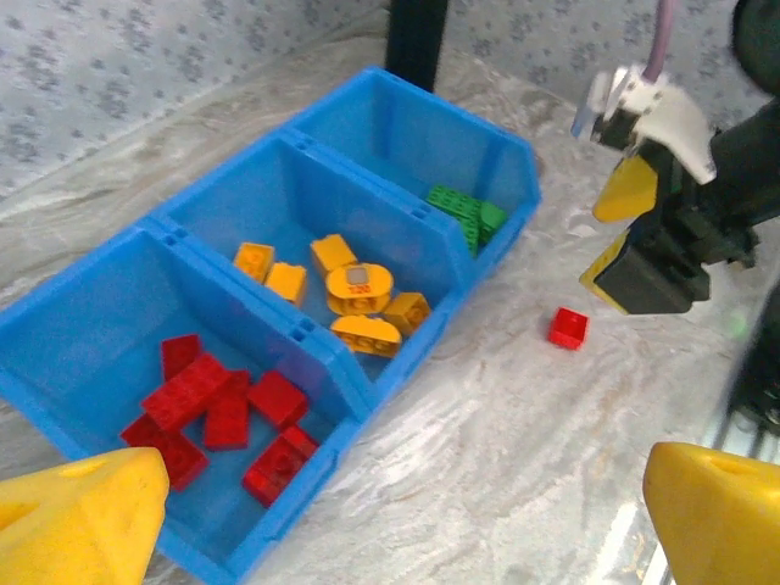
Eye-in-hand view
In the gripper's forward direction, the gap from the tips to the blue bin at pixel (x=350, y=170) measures 37.5 cm.
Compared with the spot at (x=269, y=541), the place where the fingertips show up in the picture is higher.
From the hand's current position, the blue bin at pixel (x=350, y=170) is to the left.
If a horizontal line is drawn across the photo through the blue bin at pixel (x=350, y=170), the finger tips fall below it.
